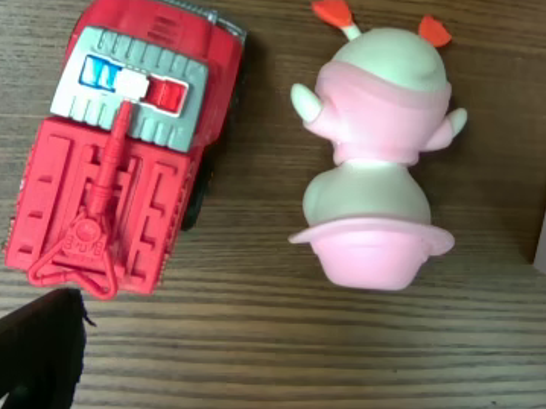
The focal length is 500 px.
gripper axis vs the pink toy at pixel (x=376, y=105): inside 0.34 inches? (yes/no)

no

